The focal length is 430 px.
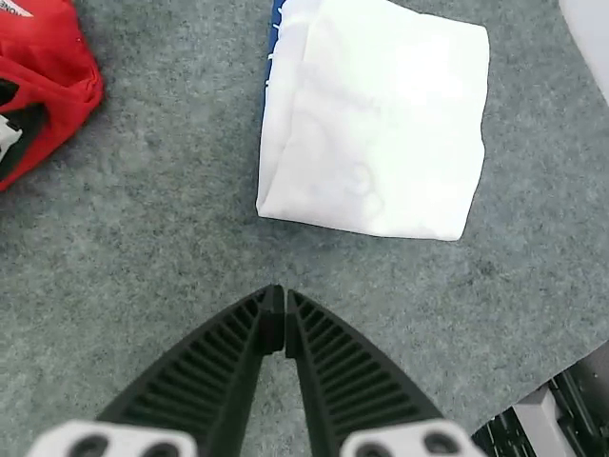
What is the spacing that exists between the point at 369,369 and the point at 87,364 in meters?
0.241

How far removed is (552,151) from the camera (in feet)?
1.200

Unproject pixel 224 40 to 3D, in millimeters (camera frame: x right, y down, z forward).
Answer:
(-67, -142, 323)

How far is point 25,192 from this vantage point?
0.925ft

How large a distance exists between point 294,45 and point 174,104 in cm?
9.6

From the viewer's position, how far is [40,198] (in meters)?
0.283

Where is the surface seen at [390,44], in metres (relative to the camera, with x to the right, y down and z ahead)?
(0.052, -0.124, 0.289)

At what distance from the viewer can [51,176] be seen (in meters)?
0.286

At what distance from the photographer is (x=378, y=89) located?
28.3 cm

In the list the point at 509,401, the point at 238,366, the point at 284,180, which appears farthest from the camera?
the point at 509,401

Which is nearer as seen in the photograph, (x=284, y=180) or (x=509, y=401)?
(x=284, y=180)

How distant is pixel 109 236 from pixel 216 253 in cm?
7.0

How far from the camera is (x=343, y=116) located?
0.910ft

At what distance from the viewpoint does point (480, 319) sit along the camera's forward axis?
32.9 centimetres

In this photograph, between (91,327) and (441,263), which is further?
(441,263)

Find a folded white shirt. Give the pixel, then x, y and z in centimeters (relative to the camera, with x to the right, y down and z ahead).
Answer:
(376, 125), at (4.1, -6.8, 28.1)

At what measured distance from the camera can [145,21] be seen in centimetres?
31.4

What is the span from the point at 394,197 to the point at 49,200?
0.227 m
